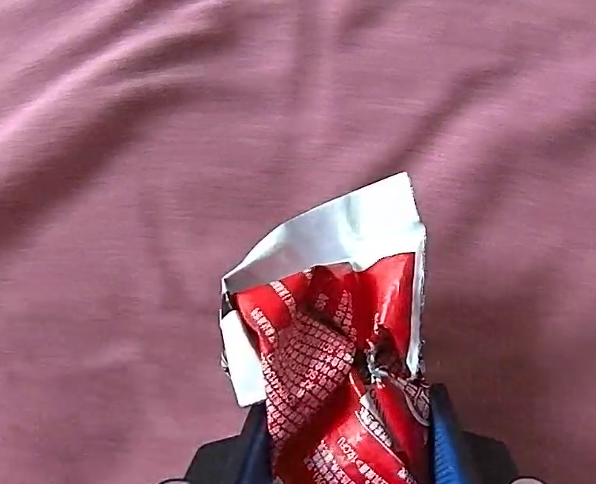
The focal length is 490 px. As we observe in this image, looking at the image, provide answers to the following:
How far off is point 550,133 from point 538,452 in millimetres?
111

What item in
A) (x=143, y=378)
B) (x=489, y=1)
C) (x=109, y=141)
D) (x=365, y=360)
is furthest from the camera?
(x=489, y=1)

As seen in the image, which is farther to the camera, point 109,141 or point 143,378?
point 109,141

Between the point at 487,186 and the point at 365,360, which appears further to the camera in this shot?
the point at 487,186

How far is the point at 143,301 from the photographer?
134mm

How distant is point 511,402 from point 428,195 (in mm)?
69

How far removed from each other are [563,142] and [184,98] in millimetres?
133

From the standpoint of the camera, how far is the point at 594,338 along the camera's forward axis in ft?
0.442

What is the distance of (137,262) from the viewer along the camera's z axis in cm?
13.8

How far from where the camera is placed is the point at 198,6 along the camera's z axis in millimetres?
166

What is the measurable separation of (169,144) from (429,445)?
0.115 meters

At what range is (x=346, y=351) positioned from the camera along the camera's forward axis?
0.101m

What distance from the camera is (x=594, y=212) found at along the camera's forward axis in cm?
14.7

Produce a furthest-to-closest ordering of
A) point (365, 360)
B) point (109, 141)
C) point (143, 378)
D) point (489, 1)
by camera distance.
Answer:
point (489, 1), point (109, 141), point (143, 378), point (365, 360)

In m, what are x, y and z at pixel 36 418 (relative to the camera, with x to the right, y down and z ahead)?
(-0.079, 0.050, 0.122)

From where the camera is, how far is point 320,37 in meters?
0.164

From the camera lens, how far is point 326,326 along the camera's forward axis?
104 mm

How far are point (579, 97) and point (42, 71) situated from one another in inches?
8.02

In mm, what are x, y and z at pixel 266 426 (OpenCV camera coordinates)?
(-7, 39, 98)

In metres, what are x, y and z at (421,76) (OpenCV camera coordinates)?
(0.042, -0.059, 0.160)

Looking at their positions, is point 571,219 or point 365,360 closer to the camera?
point 365,360

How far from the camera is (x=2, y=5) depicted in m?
0.167

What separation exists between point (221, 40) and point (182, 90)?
2.5 centimetres
